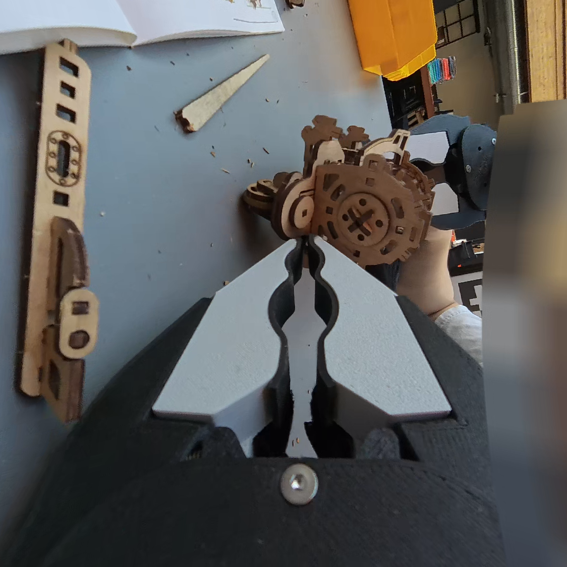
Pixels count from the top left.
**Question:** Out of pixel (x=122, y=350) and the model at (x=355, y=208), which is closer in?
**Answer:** Pixel (x=122, y=350) sits closer.

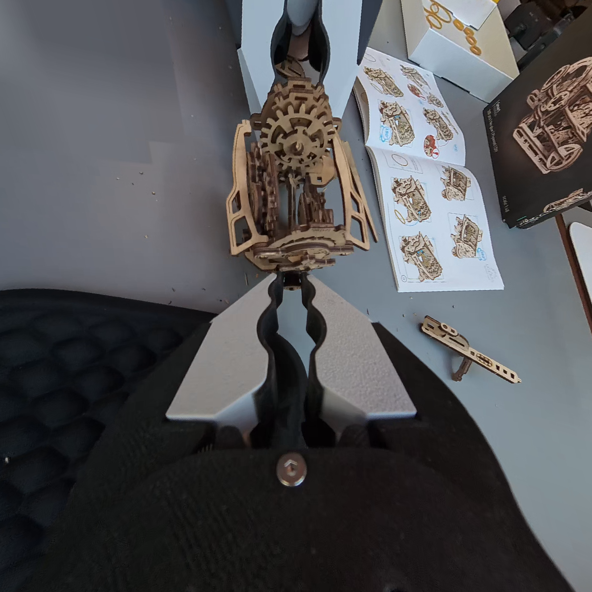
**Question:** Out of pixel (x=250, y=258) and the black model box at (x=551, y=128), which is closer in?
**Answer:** Pixel (x=250, y=258) sits closer.

